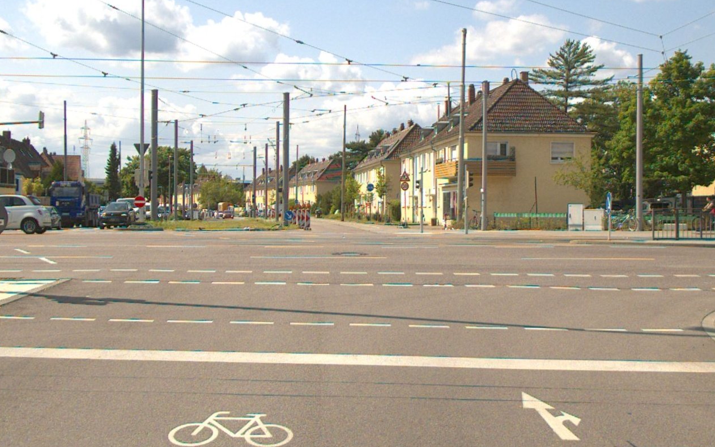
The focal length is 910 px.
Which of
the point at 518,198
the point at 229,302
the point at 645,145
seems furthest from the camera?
the point at 518,198

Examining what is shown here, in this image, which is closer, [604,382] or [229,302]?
[604,382]

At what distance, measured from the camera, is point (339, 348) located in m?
9.22

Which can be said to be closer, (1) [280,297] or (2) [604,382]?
(2) [604,382]

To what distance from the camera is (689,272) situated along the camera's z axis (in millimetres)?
17535

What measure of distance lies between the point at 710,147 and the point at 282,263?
1475 inches

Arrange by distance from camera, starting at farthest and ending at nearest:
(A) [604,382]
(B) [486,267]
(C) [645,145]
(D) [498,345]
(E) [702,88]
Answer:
(C) [645,145] → (E) [702,88] → (B) [486,267] → (D) [498,345] → (A) [604,382]

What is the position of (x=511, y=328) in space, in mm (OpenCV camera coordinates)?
(1865, 1209, 11127)

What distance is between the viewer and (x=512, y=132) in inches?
2473

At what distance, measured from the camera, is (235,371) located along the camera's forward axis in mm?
8015

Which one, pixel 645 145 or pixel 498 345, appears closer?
pixel 498 345

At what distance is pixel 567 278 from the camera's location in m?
16.6

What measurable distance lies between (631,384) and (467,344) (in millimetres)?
2196

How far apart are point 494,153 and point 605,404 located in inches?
2240

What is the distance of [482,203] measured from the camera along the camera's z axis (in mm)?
53351

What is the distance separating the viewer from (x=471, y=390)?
7.30m

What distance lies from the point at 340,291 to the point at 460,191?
44.3m

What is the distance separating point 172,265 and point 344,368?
34.4ft

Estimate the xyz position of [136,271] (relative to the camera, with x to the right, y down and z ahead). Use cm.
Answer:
(-397, 83, 1651)

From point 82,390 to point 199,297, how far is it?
6.23 m

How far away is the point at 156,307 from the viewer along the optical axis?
12.0 meters

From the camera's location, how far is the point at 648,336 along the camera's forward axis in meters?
10.5

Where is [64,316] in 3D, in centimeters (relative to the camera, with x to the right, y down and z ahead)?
(-353, 107, 1112)
